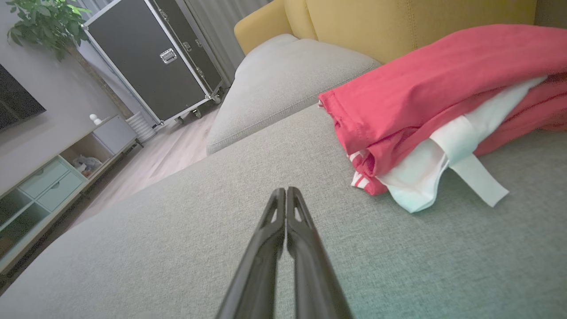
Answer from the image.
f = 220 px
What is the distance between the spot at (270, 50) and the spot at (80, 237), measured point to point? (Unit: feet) Roughly 5.3 ft.
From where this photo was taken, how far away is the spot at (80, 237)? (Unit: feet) It's 1.3 ft away.
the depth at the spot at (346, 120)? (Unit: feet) The spot at (346, 120) sits about 0.6 ft away.
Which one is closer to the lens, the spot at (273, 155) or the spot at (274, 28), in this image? Going with the spot at (273, 155).
